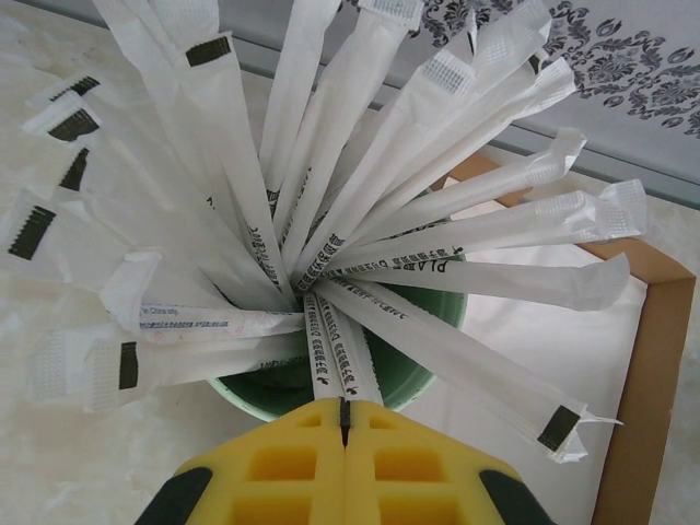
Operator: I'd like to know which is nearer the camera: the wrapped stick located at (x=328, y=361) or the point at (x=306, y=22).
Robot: point at (x=306, y=22)
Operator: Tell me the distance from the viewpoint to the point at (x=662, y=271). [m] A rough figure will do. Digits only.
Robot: 0.33
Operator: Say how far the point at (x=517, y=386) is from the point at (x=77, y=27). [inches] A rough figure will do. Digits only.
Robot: 14
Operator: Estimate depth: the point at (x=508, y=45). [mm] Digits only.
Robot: 111
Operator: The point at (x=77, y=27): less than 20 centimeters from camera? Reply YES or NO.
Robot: NO
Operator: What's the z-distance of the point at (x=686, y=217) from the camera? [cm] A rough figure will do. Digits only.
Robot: 40
